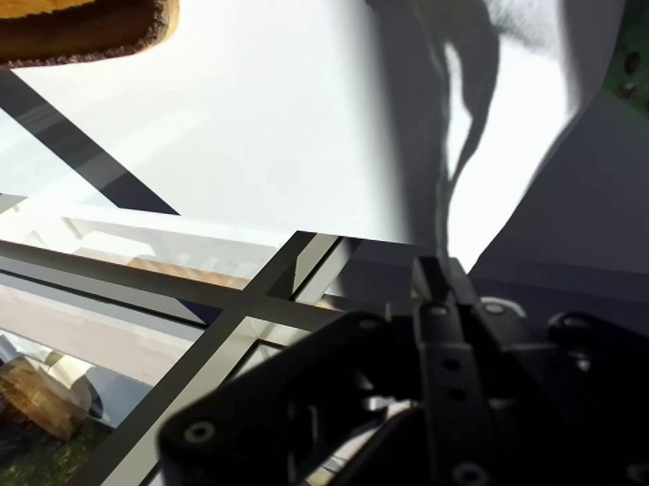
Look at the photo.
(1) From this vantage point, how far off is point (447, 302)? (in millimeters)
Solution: It's about 137mm away.
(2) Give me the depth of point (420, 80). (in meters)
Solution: 0.428m, roughly.
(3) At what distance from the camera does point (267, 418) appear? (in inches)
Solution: Depth: 3.6in.
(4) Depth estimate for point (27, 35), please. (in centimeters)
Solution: I'd estimate 57.7cm.
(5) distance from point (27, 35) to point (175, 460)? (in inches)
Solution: Estimated: 25.4in.
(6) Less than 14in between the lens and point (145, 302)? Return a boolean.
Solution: false
